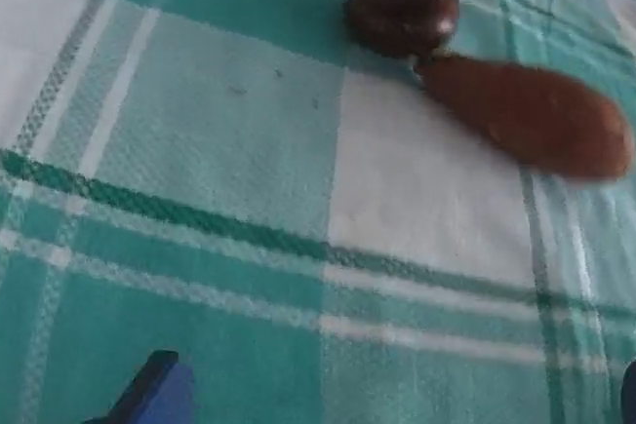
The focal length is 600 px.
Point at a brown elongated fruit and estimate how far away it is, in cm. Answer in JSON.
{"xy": [556, 125], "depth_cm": 22.3}
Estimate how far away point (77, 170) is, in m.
0.156
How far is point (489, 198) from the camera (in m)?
0.223
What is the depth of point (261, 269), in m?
0.168
